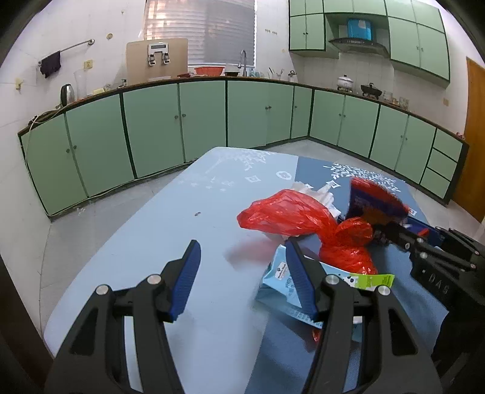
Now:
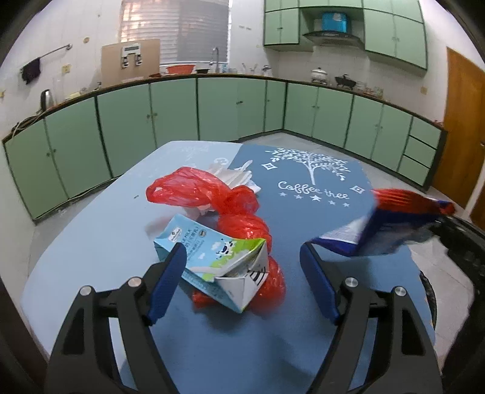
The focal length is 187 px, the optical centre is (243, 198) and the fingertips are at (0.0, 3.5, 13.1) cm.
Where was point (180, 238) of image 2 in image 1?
[287, 275]
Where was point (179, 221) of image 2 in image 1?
[286, 254]
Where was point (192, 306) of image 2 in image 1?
[306, 345]
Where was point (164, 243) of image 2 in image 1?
[273, 283]
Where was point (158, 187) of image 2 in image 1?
[256, 212]
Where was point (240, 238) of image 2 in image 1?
[359, 272]
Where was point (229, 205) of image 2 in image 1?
[341, 236]
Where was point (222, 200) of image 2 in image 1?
[333, 230]
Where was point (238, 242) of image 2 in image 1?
[361, 278]
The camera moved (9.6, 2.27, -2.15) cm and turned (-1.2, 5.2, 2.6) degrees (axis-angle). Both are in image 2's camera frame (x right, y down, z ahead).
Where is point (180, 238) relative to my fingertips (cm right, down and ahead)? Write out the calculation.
Same point in image 1: (287, 275)
Lens distortion: too large to triangulate
Depth ≈ 17.6 cm
Right of the camera ≈ -6.4 cm
Down from the camera ≈ 4.0 cm
From the fingertips = (right, down, depth) − fingertips = (-6.4, 4.0, 17.6) − (0.0, 3.5, 13.1) = (-6.4, 0.5, 4.5) cm
If I closed now, would that point be between the fingertips? no
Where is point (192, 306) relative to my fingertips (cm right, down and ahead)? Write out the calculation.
Same point in image 1: (306, 345)
Lens distortion: too large to triangulate
Depth ≈ 14.5 cm
Right of the camera ≈ -4.7 cm
Down from the camera ≈ 9.8 cm
From the fingertips = (right, down, depth) − fingertips = (-4.7, 9.8, 14.5) − (0.0, 3.5, 13.1) = (-4.7, 6.3, 1.4) cm
If I closed now, would that point be between the fingertips? no
